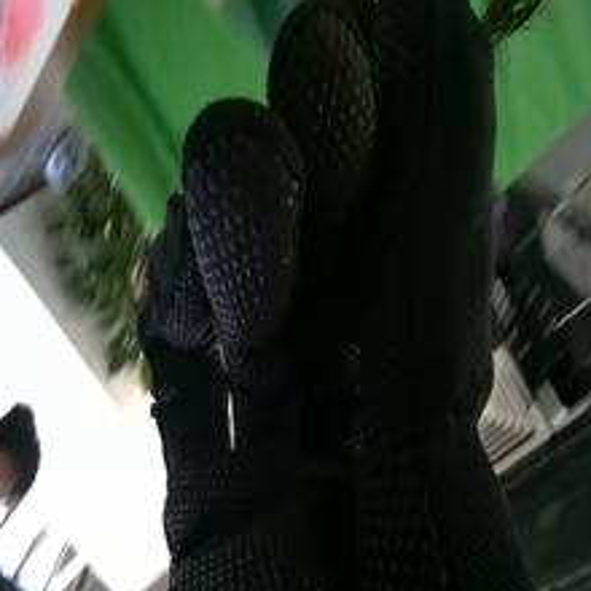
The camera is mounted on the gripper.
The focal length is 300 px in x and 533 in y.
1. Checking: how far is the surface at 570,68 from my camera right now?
1.32m
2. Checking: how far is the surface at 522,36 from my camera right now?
1.24m
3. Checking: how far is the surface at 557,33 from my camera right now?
1.25m
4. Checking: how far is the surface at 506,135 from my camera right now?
1.39m
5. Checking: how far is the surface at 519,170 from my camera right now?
1.46m
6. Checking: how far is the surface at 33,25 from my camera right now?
0.27m
